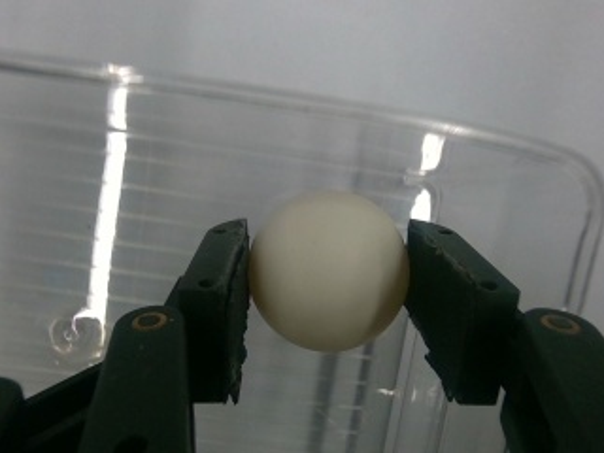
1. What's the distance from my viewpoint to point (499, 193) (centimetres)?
That's 16.0 centimetres.
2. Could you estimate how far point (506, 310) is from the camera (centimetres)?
That's 7.0 centimetres.
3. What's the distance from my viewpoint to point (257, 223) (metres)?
Maybe 0.154 metres.
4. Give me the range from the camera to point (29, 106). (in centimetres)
Roughly 14.3 centimetres from the viewpoint.
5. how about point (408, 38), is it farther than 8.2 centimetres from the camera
yes
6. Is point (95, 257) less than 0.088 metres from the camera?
no
